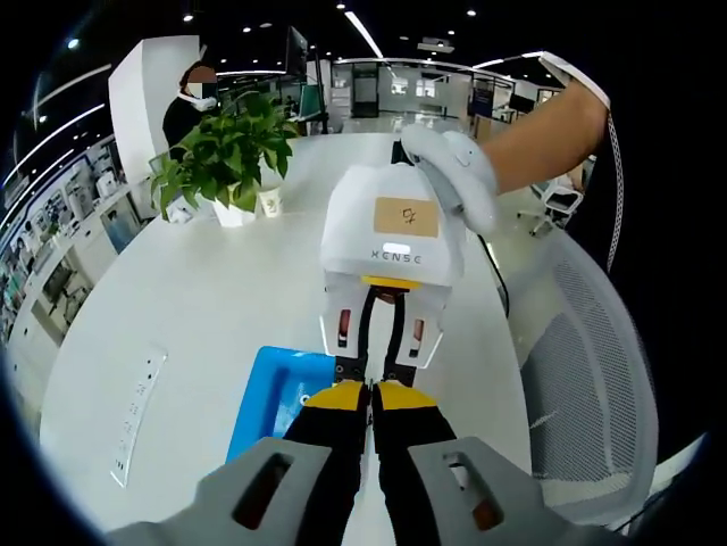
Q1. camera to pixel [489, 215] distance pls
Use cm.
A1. 9.5 centimeters

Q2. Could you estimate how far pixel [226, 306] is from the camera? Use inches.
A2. 14.8 inches

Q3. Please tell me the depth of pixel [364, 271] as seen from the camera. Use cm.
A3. 9.7 centimeters

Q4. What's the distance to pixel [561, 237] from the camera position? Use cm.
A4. 27.9 centimeters

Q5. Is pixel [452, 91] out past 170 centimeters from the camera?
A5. yes

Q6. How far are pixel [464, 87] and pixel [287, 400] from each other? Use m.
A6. 6.109 meters

